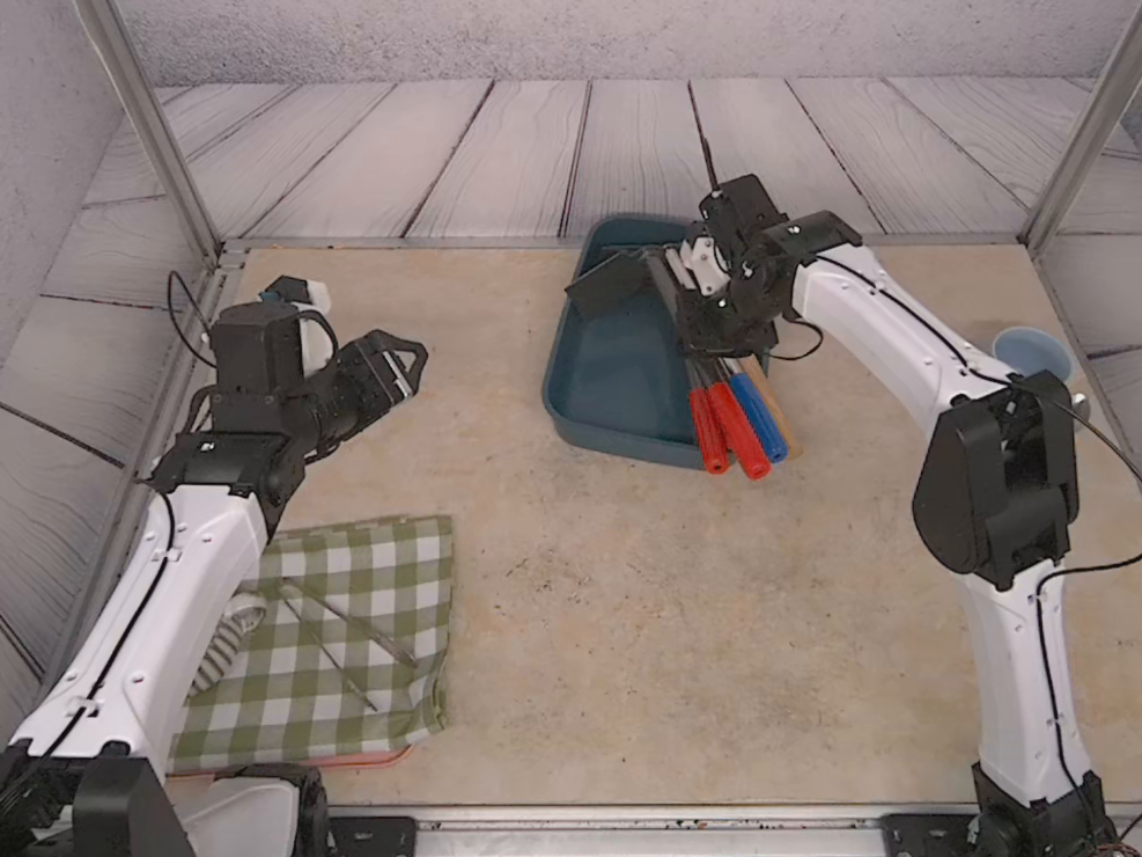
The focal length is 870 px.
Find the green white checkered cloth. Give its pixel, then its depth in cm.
(347, 661), 85.9 cm
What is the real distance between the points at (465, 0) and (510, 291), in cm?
38.0
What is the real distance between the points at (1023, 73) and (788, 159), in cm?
29.6
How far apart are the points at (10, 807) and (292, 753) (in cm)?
40.8
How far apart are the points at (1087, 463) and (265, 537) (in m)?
0.904
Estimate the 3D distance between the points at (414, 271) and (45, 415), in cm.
48.4
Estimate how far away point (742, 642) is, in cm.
87.7
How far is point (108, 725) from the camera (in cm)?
42.5
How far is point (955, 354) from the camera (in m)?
0.609
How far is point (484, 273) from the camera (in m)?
1.216
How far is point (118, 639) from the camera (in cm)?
46.1
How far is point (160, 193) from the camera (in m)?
1.153
